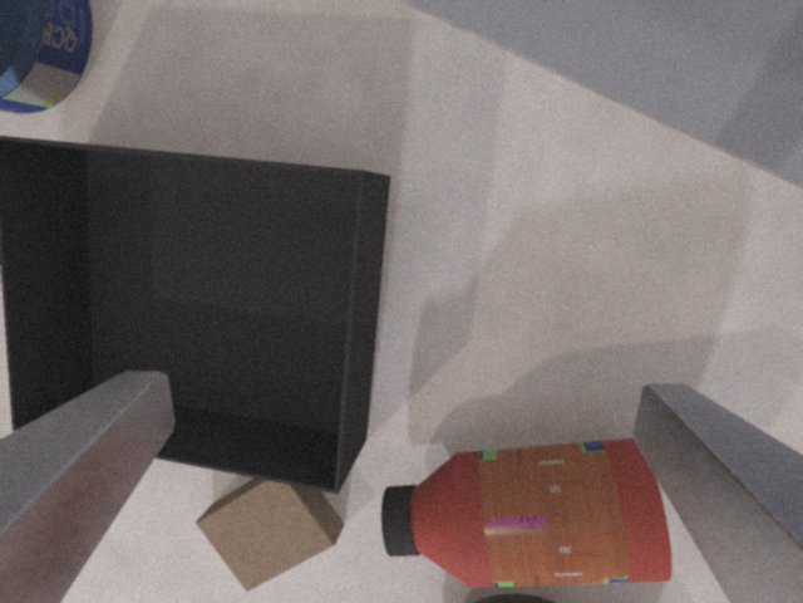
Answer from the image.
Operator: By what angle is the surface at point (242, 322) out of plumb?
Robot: 90 deg
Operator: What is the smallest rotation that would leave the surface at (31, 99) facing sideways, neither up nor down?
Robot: 0 deg
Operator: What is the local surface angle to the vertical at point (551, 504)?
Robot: 52 deg
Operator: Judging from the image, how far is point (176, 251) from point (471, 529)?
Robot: 7 in
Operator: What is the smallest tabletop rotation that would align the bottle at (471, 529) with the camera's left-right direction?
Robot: 10 deg
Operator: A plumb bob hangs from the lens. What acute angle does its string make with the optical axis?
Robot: 15 deg
